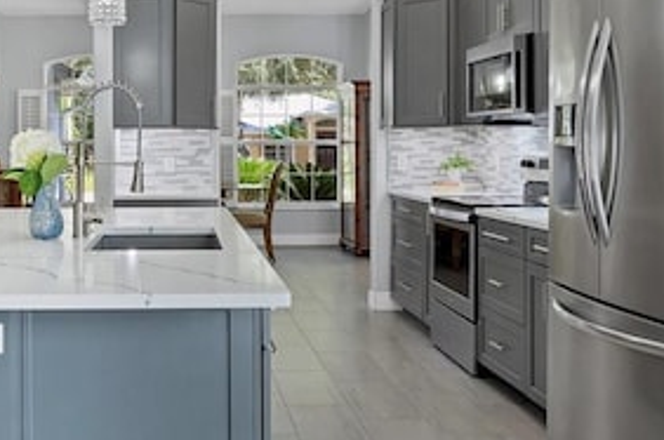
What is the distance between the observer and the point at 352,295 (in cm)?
717

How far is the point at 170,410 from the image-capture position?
82.1 inches

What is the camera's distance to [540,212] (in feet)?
14.5

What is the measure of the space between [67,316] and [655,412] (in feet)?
5.52

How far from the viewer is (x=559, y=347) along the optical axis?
130 inches

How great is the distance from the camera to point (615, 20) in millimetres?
2835

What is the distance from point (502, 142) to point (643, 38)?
350 cm

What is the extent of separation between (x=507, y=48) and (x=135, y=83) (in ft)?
7.97

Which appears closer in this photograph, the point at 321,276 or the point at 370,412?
the point at 370,412

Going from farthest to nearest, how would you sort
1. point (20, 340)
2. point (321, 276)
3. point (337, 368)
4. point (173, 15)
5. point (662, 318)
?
point (321, 276) → point (173, 15) → point (337, 368) → point (662, 318) → point (20, 340)

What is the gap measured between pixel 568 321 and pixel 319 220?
7.47m

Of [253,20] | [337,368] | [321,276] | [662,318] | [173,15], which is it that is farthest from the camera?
[253,20]

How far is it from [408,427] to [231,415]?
193 centimetres

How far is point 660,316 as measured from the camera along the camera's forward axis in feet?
8.78

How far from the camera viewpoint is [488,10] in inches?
222

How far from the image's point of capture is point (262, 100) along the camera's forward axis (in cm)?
1033

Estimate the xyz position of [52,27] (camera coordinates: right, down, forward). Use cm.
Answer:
(-326, -226, 992)

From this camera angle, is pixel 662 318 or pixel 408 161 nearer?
pixel 662 318

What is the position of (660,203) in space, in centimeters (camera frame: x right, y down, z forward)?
(89, -5, 265)

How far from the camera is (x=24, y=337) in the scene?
6.54 ft

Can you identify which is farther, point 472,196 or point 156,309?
point 472,196

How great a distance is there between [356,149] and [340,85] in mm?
940

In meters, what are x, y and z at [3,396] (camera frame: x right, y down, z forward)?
(-0.75, 0.41, 1.97)
